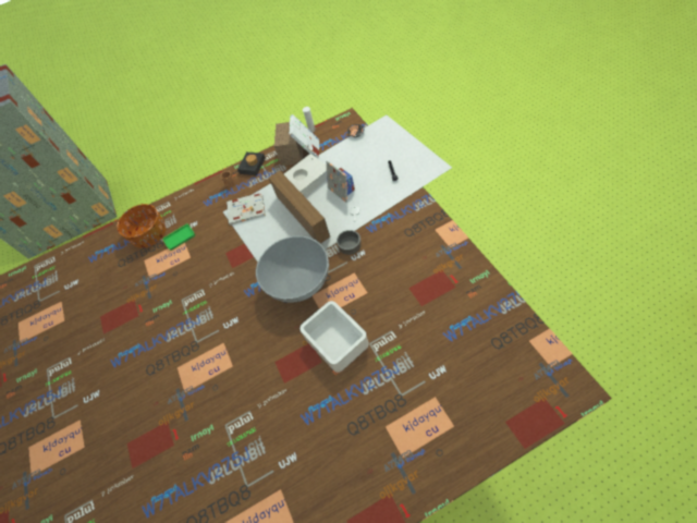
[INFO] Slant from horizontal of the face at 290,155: 90 degrees
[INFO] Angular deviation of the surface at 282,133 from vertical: 90 degrees
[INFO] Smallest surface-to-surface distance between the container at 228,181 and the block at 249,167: 3 cm
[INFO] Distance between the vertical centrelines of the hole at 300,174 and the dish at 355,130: 24 cm
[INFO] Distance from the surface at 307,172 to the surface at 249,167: 19 cm
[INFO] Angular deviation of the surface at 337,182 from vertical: 10 degrees
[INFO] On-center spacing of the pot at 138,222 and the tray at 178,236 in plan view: 11 cm
